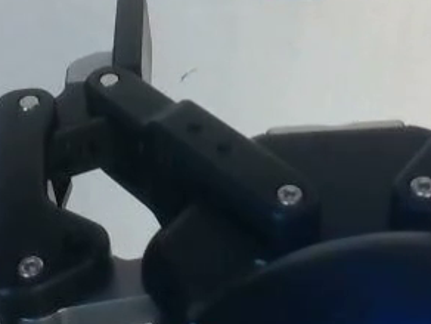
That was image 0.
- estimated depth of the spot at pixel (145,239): 0.774 m
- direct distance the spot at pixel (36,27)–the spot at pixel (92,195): 0.172 m
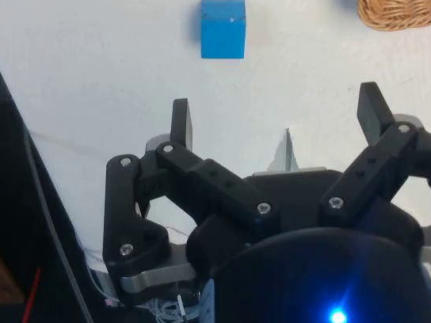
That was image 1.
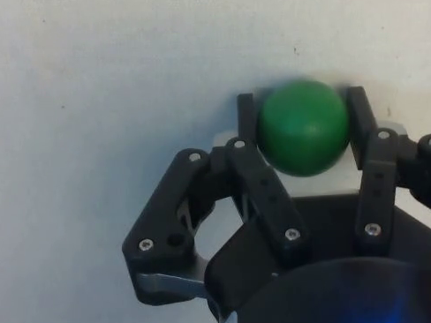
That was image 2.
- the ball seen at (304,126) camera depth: 0.220 m
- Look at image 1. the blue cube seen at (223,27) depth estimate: 0.530 m
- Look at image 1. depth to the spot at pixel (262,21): 0.579 m
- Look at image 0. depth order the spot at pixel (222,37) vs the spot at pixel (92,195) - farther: the spot at pixel (92,195)
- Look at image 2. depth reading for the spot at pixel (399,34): 0.241 m
